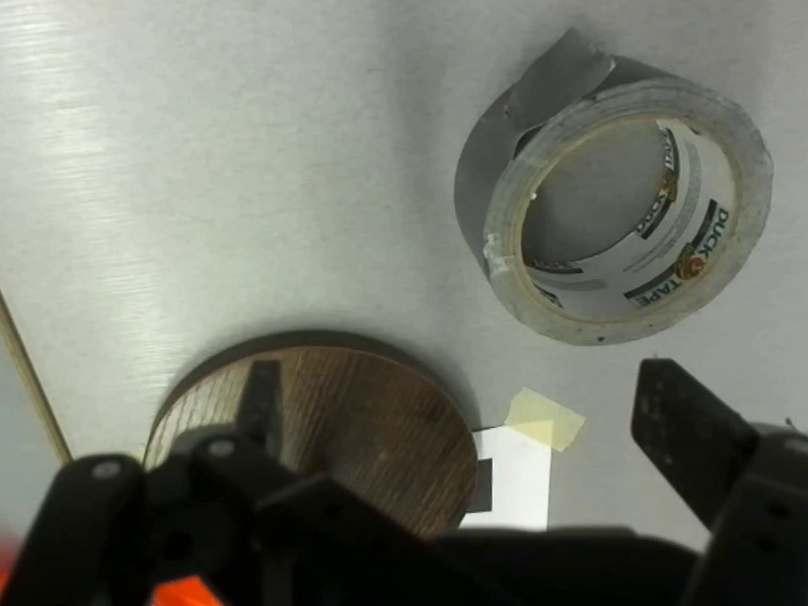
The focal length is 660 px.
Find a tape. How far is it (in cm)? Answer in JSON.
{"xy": [606, 297], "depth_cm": 26.2}
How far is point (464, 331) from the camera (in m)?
0.310
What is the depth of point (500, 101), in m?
0.248
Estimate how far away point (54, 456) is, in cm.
33.1
